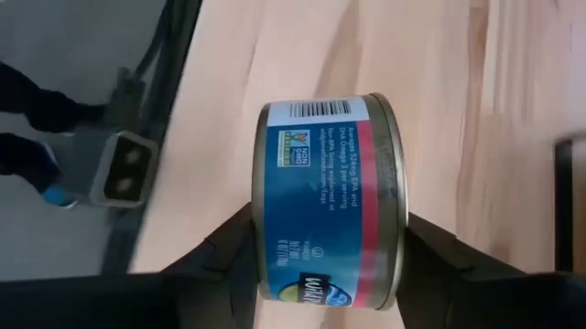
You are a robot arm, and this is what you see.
Operator: How far is the blue-labelled can at (326,201) from me, looking through this camera in metres?
Robot: About 0.085m from the camera.
Operator: How far is the point at (297,223) from me, looking through this camera in metres?
Robot: About 0.086m from the camera.
Operator: How far is the point at (385,114) from me, looking through this camera in metres?
Robot: About 0.094m from the camera.
Operator: How far is the point at (267,18) from me, looking through this camera in metres?
Robot: About 0.235m from the camera.
Operator: How far is the point at (479,315) from me, looking through this camera in metres?
Robot: About 0.054m from the camera.
